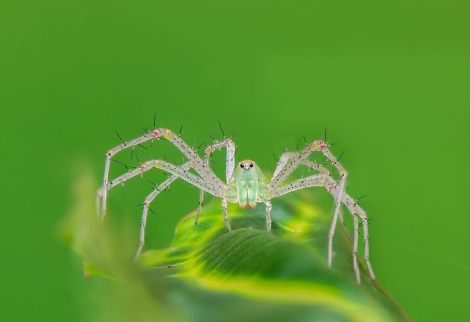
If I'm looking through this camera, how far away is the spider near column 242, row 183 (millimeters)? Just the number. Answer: 53
